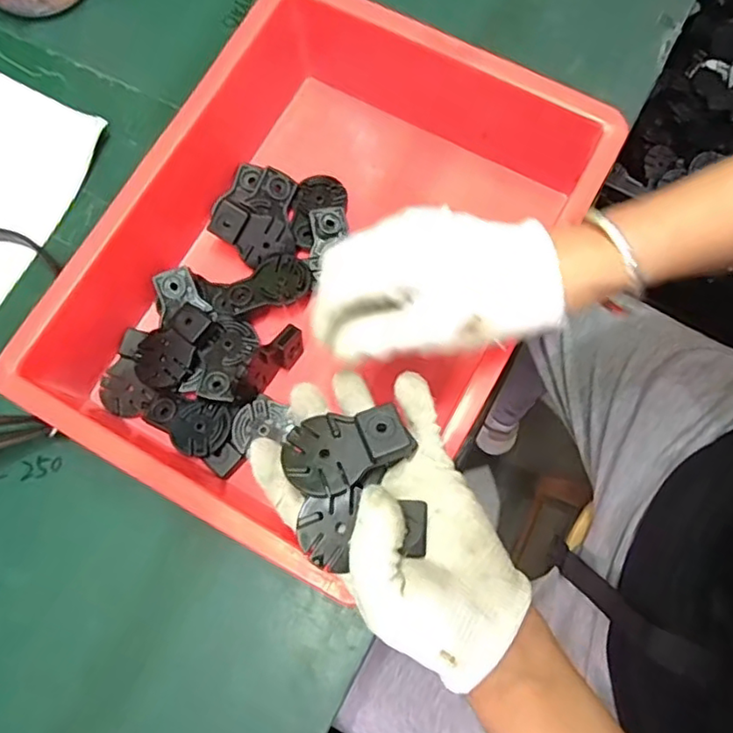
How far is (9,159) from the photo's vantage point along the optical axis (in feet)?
1.69

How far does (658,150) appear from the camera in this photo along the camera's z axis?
67.7 cm

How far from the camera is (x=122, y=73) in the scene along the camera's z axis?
0.53 metres

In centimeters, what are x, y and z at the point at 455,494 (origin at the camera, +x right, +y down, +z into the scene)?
(4.7, 6.7, 31.4)

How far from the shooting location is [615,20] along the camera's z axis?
0.51 meters

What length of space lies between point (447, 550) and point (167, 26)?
0.50 m

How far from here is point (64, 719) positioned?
1.317 feet

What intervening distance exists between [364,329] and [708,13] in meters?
0.71

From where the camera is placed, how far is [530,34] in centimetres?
51.1

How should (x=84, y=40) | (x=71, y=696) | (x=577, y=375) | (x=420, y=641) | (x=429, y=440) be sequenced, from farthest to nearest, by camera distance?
(x=577, y=375) > (x=84, y=40) > (x=71, y=696) > (x=429, y=440) > (x=420, y=641)

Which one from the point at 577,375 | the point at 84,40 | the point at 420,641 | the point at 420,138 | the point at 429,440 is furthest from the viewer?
the point at 577,375

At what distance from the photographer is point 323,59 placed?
46.3cm

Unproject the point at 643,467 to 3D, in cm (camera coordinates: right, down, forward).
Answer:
(25.0, 9.1, 53.7)

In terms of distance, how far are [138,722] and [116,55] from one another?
0.52 m

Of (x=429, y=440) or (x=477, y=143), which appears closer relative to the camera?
(x=429, y=440)

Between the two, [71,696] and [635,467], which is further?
[635,467]

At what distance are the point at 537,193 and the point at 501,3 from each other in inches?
7.14

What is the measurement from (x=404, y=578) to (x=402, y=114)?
0.36m

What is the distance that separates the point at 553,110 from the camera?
15.82 inches

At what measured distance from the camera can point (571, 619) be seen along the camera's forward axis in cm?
52.7

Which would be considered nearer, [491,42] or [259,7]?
[259,7]

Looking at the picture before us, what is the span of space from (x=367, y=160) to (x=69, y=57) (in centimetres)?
27.7

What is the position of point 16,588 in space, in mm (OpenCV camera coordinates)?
(-239, 153, 424)
